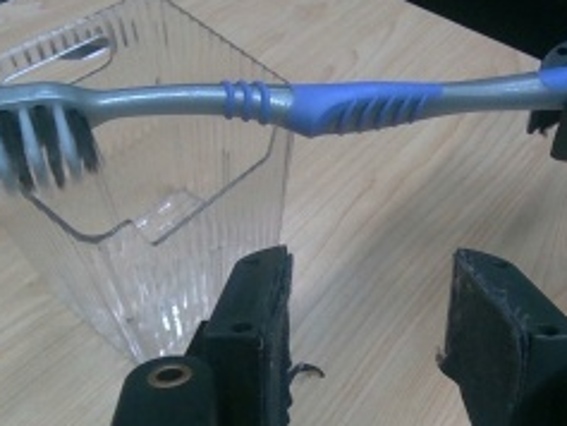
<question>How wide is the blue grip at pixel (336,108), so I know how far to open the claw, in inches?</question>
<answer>Approx. 0.4 inches</answer>
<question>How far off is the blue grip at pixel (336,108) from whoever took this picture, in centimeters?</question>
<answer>Approx. 11.0 centimeters</answer>
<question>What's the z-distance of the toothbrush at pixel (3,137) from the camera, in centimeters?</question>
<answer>Approx. 9.0 centimeters</answer>
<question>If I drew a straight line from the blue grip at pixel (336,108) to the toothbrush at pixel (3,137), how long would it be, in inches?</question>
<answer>Approx. 2.5 inches</answer>
